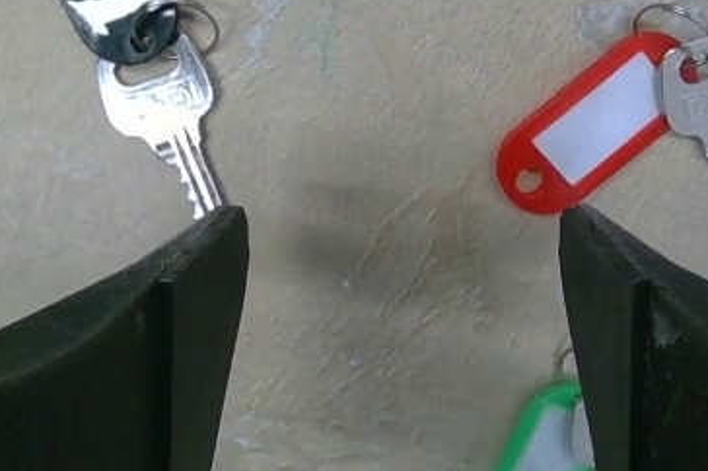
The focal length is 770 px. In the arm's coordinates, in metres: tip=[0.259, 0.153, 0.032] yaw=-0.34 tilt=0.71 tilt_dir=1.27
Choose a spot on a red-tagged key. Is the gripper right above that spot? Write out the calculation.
Red-tagged key: pixel (603, 119)
Where the gripper would land: (406, 193)
Error right in the image ~ 0.041 m
Error up in the image ~ 0.018 m
Image right, in the arm's axes = (cos(yaw), sin(yaw)) = (cos(-0.34), sin(-0.34)) = (0.943, -0.333)
Image up, in the arm's axes = (-sin(yaw), cos(yaw)) = (0.333, 0.943)
Move = error right * image right + error up * image up = 0.041 * (0.943, -0.333) + 0.018 * (0.333, 0.943) = (0.045, 0.003) m
Goal = tip + move = (0.259, 0.153) + (0.045, 0.003) = (0.304, 0.156) m
Length of the move = sqrt(0.045**2 + 0.003**2) = 0.045 m
Lined up (within 0.02 m)? 0.045 >= 0.02, so no
